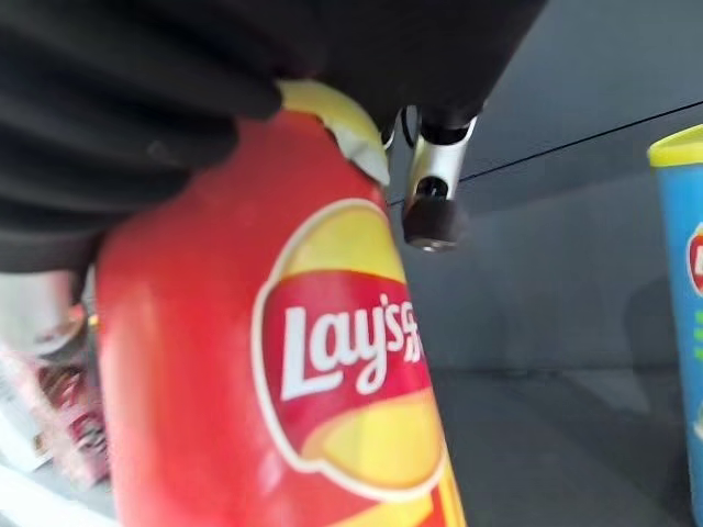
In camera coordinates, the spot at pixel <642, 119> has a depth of 229 millimeters.
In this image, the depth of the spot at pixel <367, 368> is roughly 60 millimeters.
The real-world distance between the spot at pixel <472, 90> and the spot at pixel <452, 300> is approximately 274 millimeters.
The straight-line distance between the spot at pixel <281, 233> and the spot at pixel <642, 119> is 289 millimeters.
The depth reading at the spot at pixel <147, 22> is 40 millimeters.
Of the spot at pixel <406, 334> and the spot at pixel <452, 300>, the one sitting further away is the spot at pixel <452, 300>.
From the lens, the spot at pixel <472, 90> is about 75 millimeters away.
